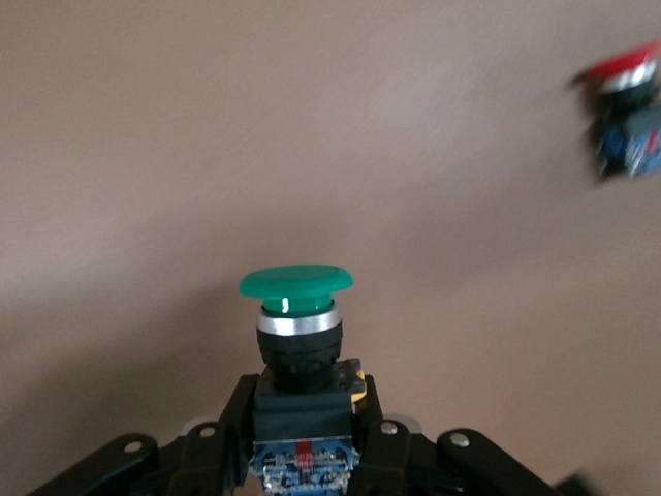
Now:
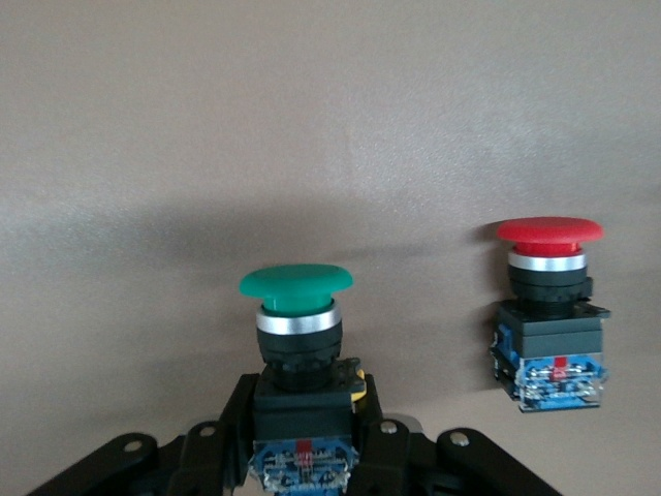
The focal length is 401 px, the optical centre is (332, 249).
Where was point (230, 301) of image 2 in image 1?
[430, 167]
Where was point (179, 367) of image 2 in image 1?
[407, 221]
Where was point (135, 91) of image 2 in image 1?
[340, 45]
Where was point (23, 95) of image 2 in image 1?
[269, 68]
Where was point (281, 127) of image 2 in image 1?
[438, 43]
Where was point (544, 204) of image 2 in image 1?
[612, 45]
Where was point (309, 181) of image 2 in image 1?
[463, 73]
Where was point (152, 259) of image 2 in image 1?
[375, 154]
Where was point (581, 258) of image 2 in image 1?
[652, 64]
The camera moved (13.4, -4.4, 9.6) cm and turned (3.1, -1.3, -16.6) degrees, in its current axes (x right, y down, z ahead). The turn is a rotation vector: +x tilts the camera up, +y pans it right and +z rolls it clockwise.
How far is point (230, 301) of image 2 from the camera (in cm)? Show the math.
Same point in image 1: (430, 167)
Lens distortion: small
With the camera's turn undone = (430, 167) rotated by (-3.1, 1.3, 16.6) degrees = (455, 221)
Parallax in x = 455 - 230 = 225 px
Pixels from centre = 455 - 332 = 123 px
Depth = (focal length × move right - pixels from centre × move ahead) / parallax = (401 × 13.4 - 123 × 9.6) / 225 = (5373.4 - 1180.8) / 225 = 4192.6 / 225 = 18.6 cm
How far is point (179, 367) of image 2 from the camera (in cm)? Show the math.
Same point in image 1: (407, 221)
Lens distortion: small
With the camera's turn undone = (407, 221) rotated by (-3.1, 1.3, 16.6) degrees = (418, 266)
Parallax in x = 418 - 179 = 239 px
Pixels from centre = 418 - 332 = 86 px
Depth = (focal length × move right - pixels from centre × move ahead) / parallax = (401 × 13.4 - 86 × 9.6) / 239 = (5373.4 - 825.6) / 239 = 4547.8 / 239 = 19.0 cm
